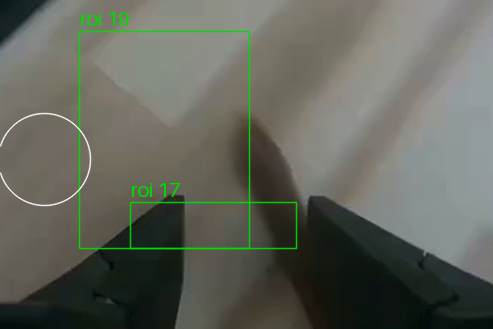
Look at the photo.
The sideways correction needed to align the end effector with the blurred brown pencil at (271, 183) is 0.8 centimetres right.
